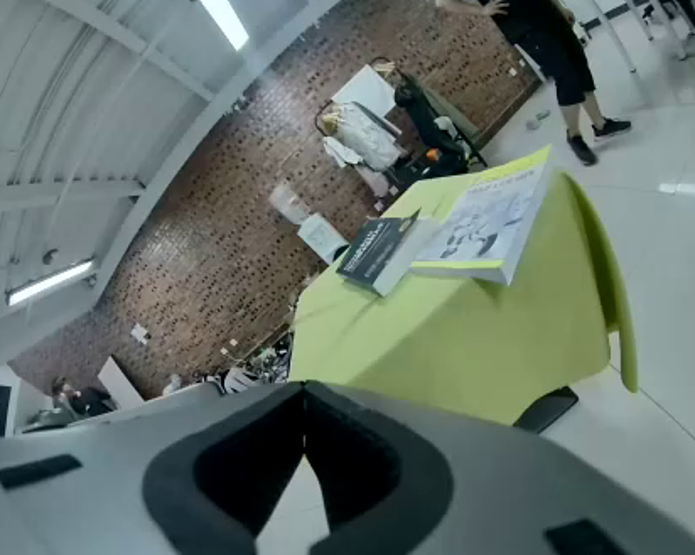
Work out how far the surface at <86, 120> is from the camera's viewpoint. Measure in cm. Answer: about 119.6 centimeters
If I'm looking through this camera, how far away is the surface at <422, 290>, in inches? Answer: about 16.2 inches
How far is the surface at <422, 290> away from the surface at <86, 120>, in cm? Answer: about 269.8 centimeters
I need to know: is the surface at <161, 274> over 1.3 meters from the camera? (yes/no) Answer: yes
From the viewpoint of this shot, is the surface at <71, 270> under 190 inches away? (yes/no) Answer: yes
